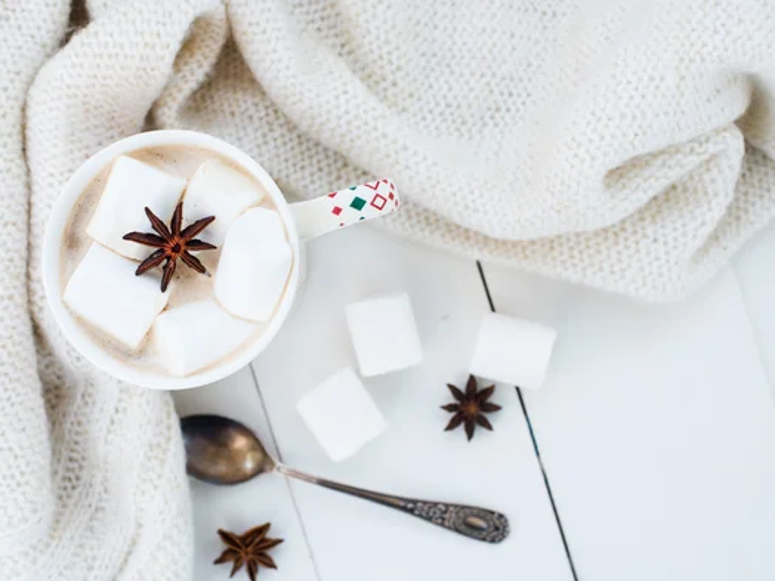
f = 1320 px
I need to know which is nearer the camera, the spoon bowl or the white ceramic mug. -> white ceramic mug
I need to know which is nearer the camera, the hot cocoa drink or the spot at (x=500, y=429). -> hot cocoa drink
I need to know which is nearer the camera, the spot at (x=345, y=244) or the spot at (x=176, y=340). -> spot at (x=176, y=340)
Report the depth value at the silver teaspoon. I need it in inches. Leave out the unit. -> 21.2
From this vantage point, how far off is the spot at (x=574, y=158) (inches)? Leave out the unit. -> 19.3
